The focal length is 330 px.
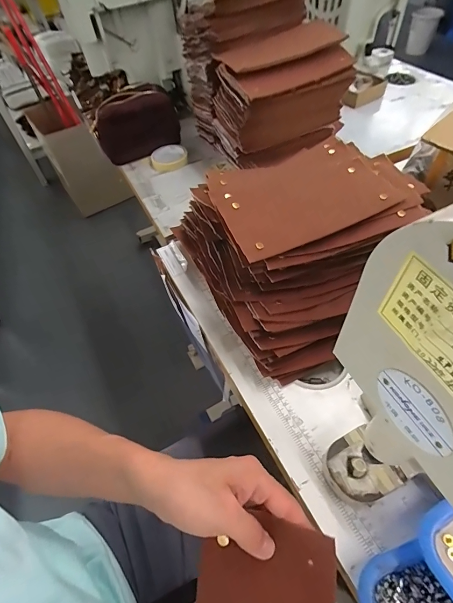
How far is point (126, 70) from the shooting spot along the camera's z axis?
0.846 m

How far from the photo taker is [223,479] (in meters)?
0.272

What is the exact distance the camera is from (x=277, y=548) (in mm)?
278

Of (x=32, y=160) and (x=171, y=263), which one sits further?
(x=32, y=160)

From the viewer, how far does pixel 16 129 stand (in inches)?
68.13

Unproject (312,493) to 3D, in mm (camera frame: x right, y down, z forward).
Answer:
(102, 227, 394)

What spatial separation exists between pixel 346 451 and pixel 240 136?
22.66 inches

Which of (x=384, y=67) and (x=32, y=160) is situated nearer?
(x=384, y=67)

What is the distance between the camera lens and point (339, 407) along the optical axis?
0.448m

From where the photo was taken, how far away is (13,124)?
1676 millimetres

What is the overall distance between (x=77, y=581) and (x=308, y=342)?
0.374m

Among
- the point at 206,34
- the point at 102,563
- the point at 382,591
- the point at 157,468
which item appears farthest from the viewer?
the point at 206,34

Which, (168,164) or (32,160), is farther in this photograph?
(32,160)

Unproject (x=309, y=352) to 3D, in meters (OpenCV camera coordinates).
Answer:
(0.119, 0.073, 0.478)

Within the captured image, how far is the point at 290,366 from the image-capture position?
473 mm

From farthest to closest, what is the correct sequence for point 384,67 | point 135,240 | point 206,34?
point 135,240, point 384,67, point 206,34

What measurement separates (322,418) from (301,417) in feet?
0.091

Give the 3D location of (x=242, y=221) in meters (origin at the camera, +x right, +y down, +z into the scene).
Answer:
(0.022, -0.109, 0.456)

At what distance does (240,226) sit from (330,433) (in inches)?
11.66

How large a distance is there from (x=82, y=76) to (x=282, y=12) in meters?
0.616

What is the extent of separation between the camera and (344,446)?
15.50 inches

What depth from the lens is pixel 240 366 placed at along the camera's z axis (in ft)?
1.629

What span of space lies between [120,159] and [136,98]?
0.457 feet
